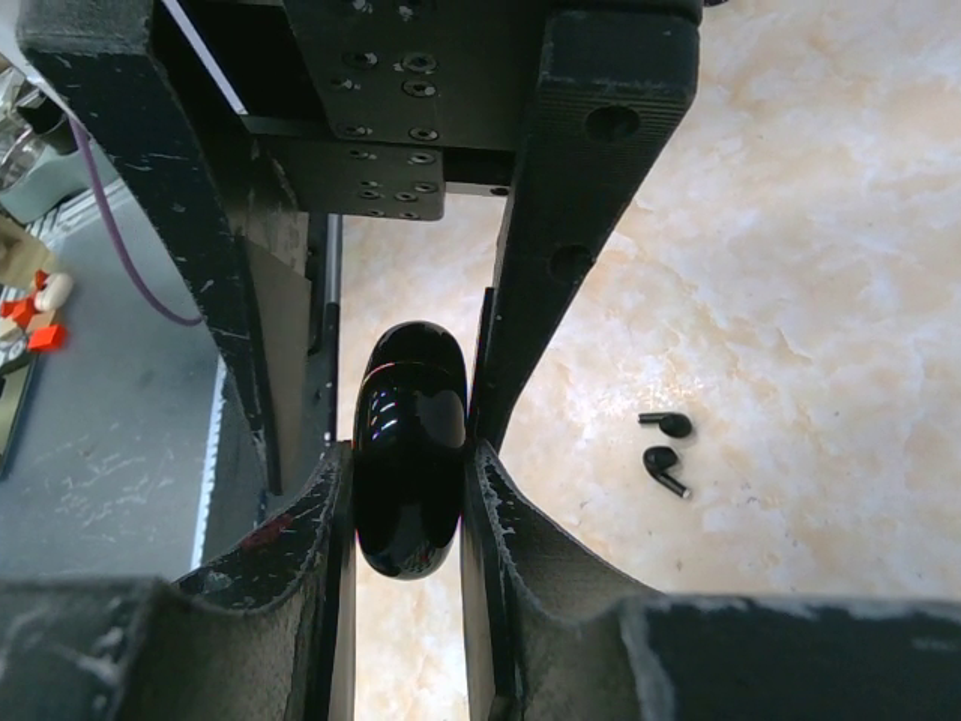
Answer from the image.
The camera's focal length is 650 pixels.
What size is the case along its longest edge in inches? Return JSON. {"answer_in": 2.2}
Find the true width of the case. Give it in inches. Return JSON. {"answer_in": 0.9}
